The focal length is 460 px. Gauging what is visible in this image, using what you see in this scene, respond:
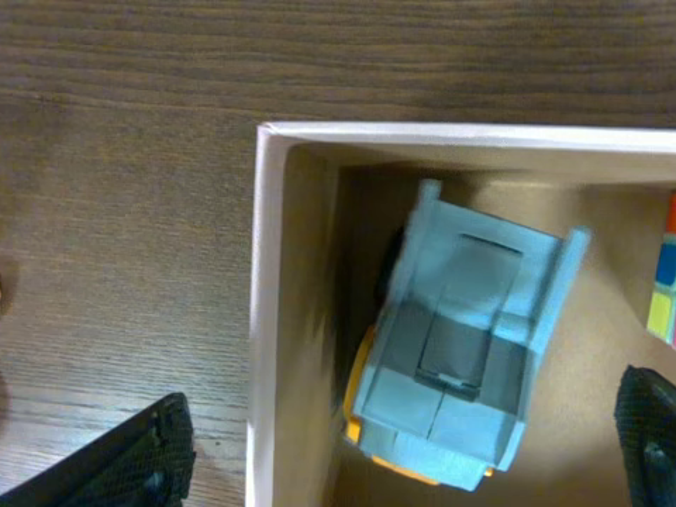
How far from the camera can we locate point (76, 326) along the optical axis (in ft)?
0.78

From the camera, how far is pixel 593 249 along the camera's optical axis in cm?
17.9

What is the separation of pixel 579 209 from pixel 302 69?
5.18 inches

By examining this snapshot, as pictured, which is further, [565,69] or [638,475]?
[565,69]

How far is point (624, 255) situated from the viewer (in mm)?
176

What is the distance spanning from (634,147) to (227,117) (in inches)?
6.68

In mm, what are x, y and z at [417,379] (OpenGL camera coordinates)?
(22, -34, -122)

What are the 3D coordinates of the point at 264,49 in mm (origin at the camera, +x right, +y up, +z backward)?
(-32, 90, -204)

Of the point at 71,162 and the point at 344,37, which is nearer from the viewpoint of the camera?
the point at 344,37

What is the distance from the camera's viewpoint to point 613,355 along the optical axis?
0.18 metres

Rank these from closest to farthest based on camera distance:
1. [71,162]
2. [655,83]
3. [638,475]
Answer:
[638,475] → [655,83] → [71,162]

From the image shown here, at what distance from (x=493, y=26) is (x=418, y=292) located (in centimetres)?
12.2

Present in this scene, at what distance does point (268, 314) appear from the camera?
0.353 feet

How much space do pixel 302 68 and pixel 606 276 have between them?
0.16 metres

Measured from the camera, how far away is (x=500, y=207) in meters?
0.18

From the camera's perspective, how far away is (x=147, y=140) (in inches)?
8.68

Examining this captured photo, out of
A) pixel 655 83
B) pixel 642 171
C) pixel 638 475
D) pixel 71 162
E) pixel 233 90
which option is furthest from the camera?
pixel 71 162

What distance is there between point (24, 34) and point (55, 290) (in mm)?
126

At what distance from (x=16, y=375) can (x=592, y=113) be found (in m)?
0.30

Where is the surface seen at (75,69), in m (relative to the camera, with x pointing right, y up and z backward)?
(-0.125, 0.088, -0.226)

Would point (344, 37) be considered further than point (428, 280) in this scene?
Yes

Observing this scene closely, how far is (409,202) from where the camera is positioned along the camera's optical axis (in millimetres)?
193

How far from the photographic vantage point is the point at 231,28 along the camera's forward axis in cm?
20.7
